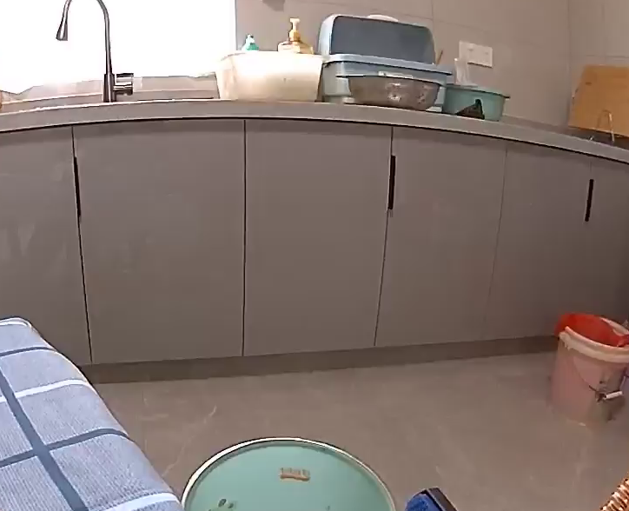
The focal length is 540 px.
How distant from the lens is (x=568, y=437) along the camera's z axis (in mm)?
1334

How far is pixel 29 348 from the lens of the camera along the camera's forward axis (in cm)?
55.4

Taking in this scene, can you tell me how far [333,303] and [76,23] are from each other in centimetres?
120.1

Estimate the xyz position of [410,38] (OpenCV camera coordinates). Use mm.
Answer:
(357, -739, 1720)

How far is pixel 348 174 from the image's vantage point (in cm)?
142.1

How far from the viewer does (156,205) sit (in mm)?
1291

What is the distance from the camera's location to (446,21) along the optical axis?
1.971m

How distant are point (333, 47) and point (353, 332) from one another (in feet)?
2.951

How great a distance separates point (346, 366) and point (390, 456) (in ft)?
1.368

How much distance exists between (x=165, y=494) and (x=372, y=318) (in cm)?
124.3

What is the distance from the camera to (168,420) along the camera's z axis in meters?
1.262

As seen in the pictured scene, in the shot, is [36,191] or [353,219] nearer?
[36,191]

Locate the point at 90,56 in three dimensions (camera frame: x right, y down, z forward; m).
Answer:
(-0.709, -0.700, 1.622)

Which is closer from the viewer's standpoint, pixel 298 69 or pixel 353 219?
pixel 298 69

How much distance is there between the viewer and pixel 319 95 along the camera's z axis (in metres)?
1.412

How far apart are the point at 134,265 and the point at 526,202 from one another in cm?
119.5

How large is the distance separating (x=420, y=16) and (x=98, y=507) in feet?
6.712

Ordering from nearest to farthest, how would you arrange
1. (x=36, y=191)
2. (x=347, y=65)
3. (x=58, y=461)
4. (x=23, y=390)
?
(x=58, y=461), (x=23, y=390), (x=36, y=191), (x=347, y=65)

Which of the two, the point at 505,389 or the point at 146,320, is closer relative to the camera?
the point at 146,320

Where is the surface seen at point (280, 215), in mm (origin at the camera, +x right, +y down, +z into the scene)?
(-87, -105, 1393)

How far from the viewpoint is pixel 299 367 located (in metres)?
1.542

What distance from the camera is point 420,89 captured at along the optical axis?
150.8 cm

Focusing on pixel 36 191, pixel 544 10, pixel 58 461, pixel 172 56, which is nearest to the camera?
pixel 58 461
